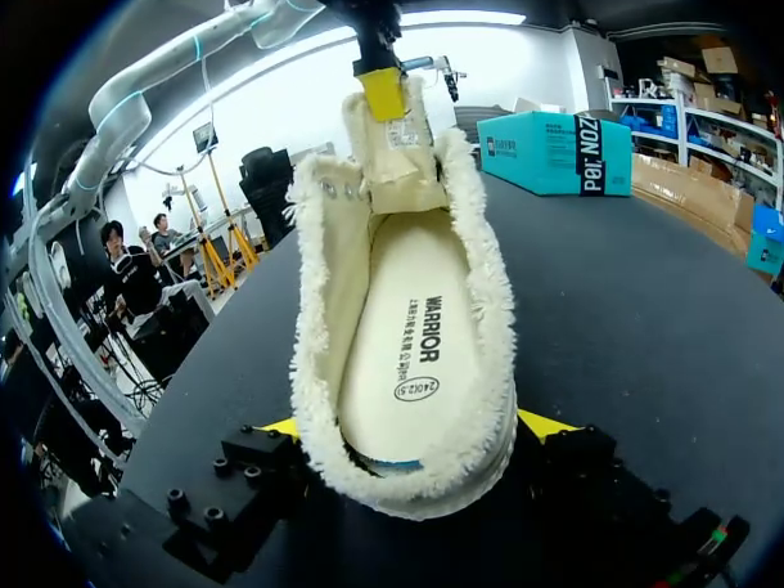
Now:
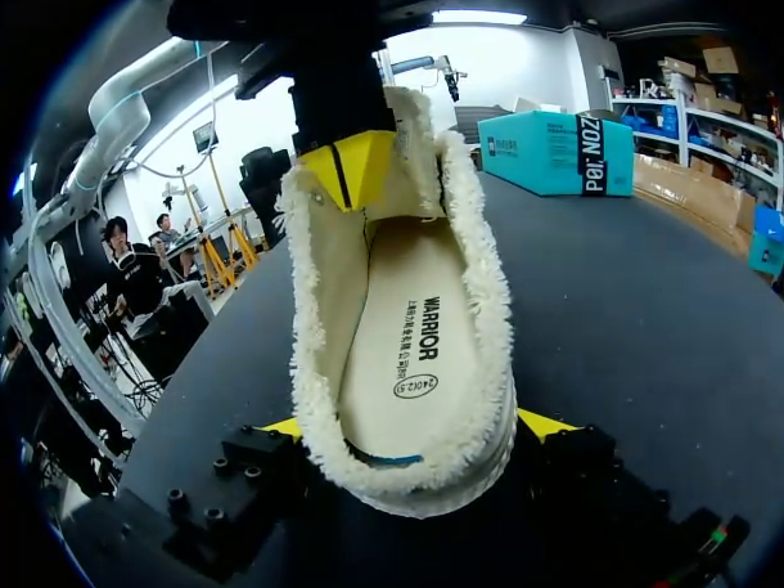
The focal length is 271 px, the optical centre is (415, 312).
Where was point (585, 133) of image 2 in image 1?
[583, 133]
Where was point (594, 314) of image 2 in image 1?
[592, 312]
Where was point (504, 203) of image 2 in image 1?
[503, 204]
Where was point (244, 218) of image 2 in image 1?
[244, 218]
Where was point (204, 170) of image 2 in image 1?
[204, 170]
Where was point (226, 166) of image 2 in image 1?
[226, 166]
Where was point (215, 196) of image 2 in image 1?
[214, 196]
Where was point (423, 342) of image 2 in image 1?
[424, 343]
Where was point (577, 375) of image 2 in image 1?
[576, 371]
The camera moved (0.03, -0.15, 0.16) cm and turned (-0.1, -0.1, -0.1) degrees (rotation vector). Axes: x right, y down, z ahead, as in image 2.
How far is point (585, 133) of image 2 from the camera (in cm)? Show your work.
Same point in image 1: (583, 133)
Lens distortion: too large to triangulate
Depth by eye ≈ 30.5 cm
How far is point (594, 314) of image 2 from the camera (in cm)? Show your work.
Same point in image 1: (592, 312)
Lens distortion: too large to triangulate
Depth by eye ≈ 14.8 cm
